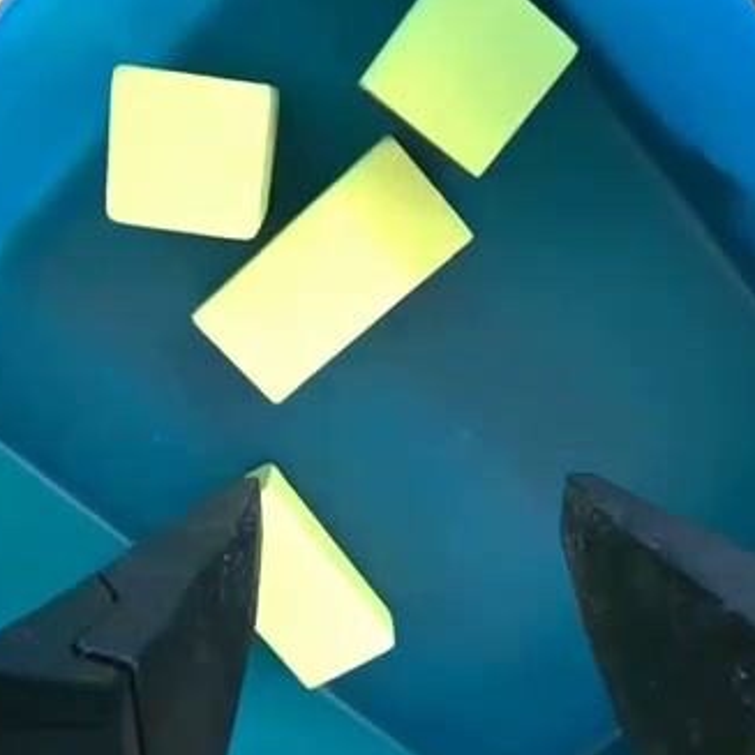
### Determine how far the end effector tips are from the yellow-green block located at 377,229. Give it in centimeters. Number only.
7.7

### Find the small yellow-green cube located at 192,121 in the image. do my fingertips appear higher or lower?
Lower.

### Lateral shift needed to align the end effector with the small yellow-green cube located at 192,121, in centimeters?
4.0 to the left

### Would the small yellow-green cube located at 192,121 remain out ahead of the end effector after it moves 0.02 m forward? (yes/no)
Yes.

